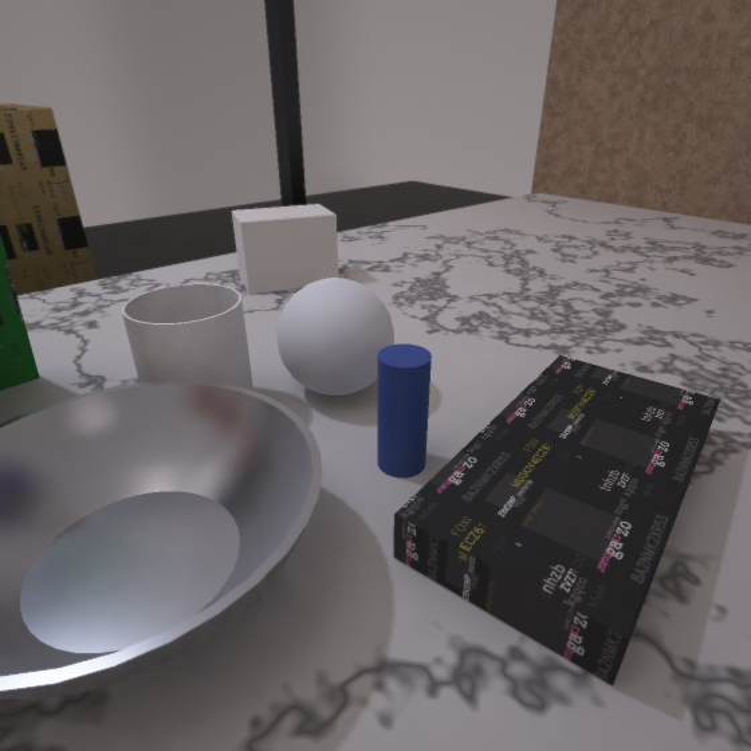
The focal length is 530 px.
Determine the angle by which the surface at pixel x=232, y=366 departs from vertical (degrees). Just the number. 0
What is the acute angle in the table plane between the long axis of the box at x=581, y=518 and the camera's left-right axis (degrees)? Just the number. 52
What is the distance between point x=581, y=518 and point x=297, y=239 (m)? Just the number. 0.302
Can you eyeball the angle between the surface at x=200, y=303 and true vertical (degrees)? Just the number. 0
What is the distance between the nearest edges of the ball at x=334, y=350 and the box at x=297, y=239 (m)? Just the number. 0.132
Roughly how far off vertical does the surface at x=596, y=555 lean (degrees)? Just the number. 90
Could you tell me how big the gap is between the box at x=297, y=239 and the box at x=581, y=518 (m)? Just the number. 0.211
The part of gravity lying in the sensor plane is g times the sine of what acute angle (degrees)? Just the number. 61
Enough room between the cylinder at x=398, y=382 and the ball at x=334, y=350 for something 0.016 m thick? yes
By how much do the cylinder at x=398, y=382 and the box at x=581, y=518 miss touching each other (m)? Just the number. 0.018
